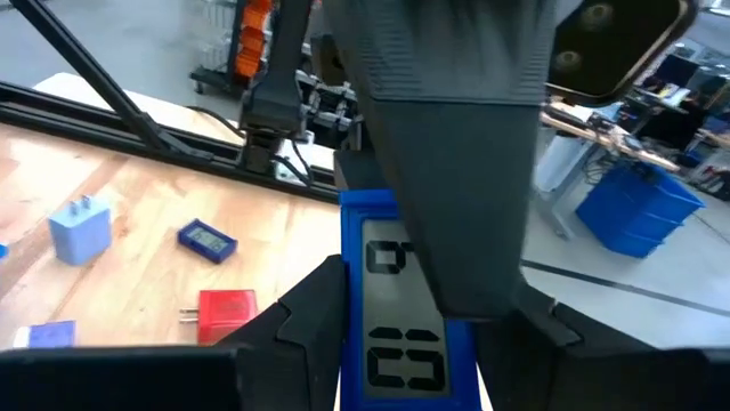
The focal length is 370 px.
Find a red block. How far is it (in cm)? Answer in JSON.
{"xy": [226, 307], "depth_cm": 36.8}
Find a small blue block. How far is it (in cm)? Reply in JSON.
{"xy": [80, 223], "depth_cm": 35.4}
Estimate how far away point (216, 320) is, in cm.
35.5
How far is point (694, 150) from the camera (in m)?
4.503
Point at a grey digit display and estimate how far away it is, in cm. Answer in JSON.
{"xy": [207, 239], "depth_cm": 44.5}
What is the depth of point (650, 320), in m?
2.292
